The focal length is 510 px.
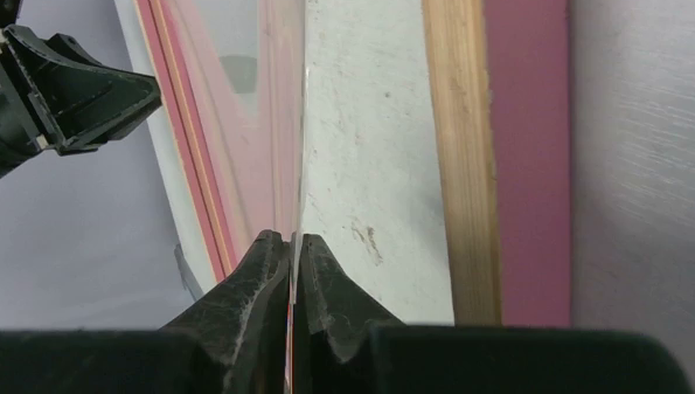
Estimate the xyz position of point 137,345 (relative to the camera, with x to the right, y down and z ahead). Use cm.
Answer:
(-1.4, 1.0, 3.3)

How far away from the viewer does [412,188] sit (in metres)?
0.156

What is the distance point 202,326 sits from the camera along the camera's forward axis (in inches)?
3.05

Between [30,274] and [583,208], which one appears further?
[30,274]

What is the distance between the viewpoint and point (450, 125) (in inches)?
3.61

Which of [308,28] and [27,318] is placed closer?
[308,28]

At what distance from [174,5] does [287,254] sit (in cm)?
26.3

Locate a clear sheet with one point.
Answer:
(283, 110)

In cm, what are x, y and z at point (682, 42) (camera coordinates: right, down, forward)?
(5.0, -2.3, 7.9)

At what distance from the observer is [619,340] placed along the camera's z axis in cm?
3.6

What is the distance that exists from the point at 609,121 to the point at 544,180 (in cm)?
1.6

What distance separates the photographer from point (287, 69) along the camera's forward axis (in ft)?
0.675

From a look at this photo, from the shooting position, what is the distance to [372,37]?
0.146 m

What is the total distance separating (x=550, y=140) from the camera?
10.0 centimetres

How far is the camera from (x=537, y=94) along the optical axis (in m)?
0.095

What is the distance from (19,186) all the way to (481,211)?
2.284 feet

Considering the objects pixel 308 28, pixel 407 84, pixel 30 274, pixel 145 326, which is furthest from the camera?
pixel 145 326
